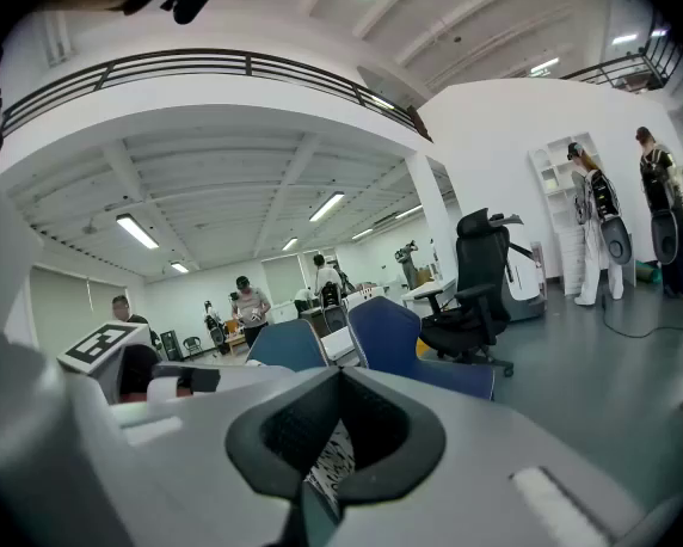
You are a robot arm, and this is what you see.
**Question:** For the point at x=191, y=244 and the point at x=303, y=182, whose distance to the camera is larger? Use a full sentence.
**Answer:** For the point at x=191, y=244 versus the point at x=303, y=182, the deeper object is the point at x=191, y=244.

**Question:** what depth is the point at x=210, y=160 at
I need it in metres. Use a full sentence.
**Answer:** The camera sees the point at x=210, y=160 at a depth of 1.6 metres.

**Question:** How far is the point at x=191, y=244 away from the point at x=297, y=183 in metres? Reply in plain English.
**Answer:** Straight-line distance, the point at x=191, y=244 to the point at x=297, y=183: 2.9 metres.

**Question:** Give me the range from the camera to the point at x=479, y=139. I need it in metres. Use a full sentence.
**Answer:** The distance from the camera to the point at x=479, y=139 is 2.0 metres.

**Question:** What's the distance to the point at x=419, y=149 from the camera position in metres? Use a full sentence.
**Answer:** The camera is separated from the point at x=419, y=149 by 2.2 metres.

